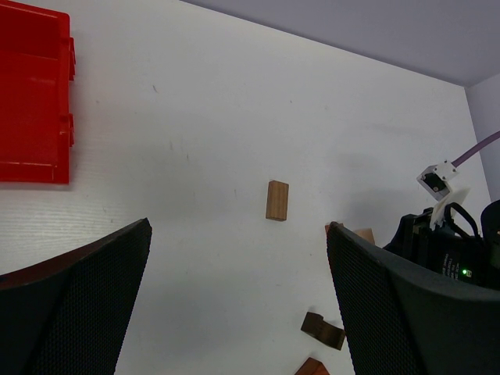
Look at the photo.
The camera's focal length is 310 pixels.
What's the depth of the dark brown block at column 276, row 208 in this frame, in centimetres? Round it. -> I'd estimate 48 cm.
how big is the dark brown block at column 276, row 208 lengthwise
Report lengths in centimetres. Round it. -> It measures roughly 6 cm.
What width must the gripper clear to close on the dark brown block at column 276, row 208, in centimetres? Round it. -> Best guess: 3 cm.
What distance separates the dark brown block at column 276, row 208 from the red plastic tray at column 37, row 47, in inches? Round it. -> Roughly 15 in.
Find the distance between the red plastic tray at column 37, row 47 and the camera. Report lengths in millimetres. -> The red plastic tray at column 37, row 47 sits about 365 mm away.
